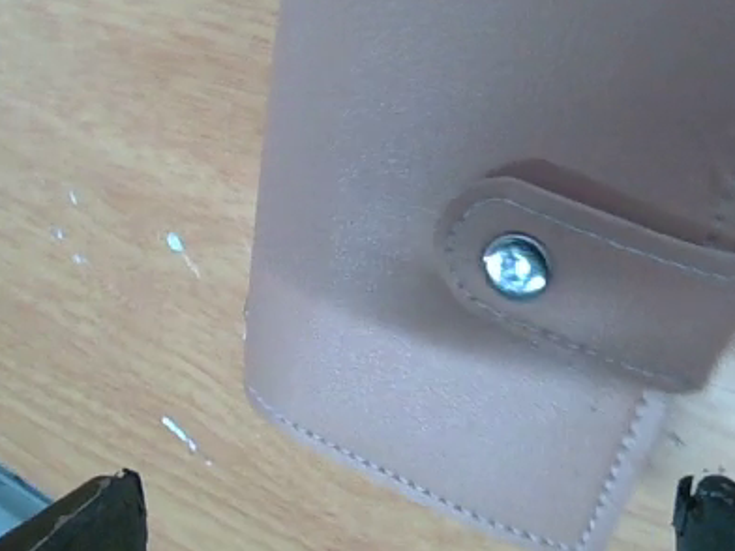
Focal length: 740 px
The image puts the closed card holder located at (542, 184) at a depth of ten centimetres.
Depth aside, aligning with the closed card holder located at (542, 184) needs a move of two centimetres right and four centimetres up.
